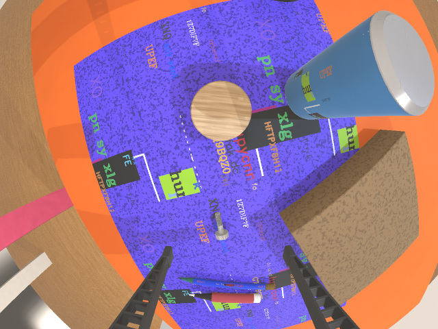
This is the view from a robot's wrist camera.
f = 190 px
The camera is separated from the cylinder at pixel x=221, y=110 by 15.4 centimetres.
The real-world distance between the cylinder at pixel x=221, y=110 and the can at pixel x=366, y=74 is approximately 11.6 centimetres.
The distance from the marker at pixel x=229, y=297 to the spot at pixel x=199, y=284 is 4.7 centimetres.
